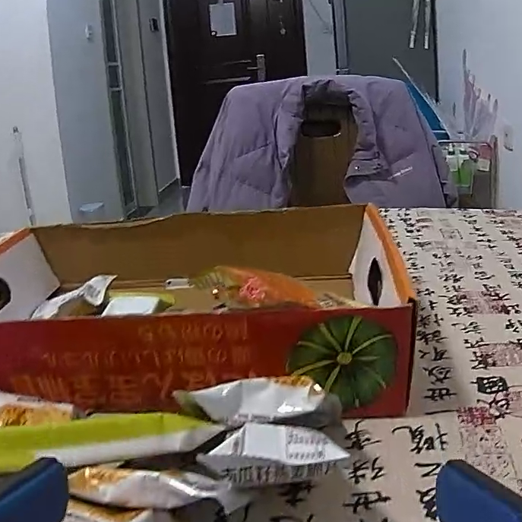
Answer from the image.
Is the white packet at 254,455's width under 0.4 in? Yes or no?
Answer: no
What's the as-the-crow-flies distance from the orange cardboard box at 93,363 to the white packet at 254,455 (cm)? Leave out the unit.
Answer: 12.8
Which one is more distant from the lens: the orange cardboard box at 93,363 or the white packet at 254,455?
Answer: orange cardboard box
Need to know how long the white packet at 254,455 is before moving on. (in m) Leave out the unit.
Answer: 0.061
